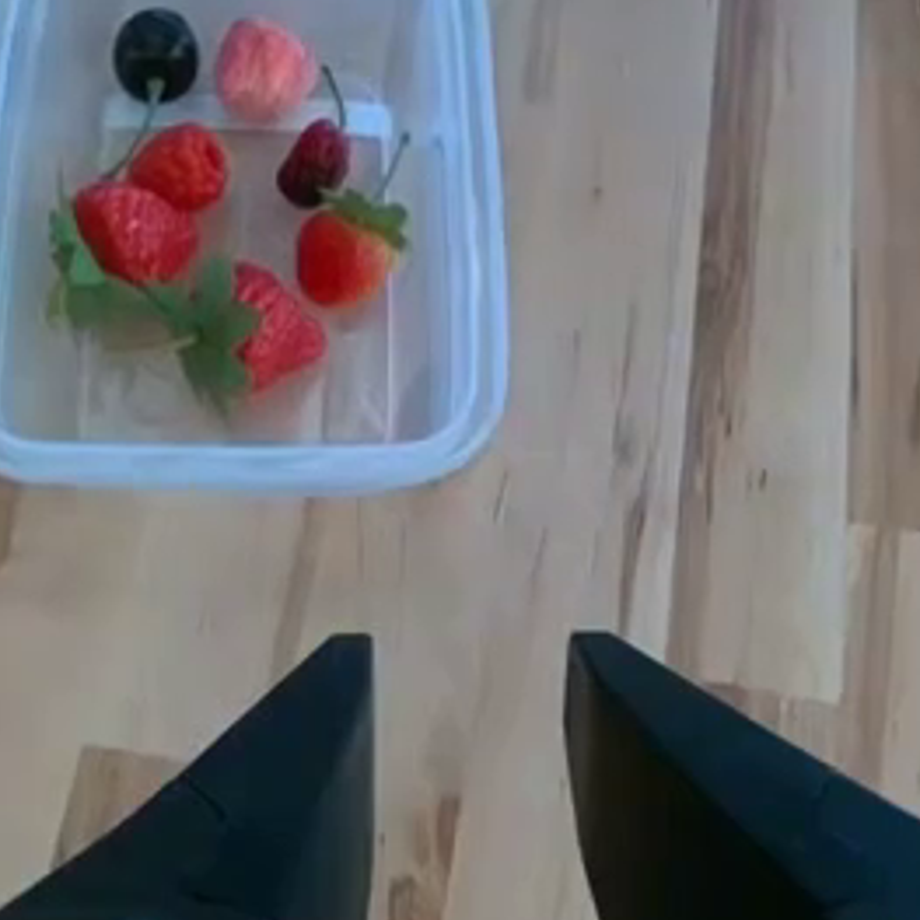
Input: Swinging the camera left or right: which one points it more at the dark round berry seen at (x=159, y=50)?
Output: Left
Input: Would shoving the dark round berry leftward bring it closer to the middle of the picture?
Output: No
